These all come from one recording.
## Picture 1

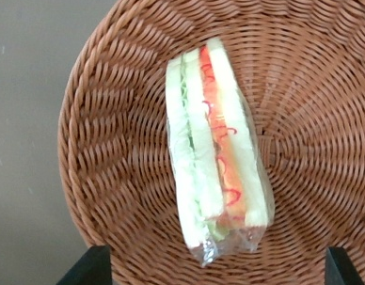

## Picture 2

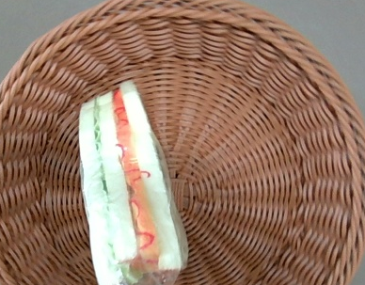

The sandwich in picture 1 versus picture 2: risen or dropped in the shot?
risen
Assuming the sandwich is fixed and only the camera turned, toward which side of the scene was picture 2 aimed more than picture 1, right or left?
right
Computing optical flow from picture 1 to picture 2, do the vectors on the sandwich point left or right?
left
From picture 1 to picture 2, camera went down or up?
up
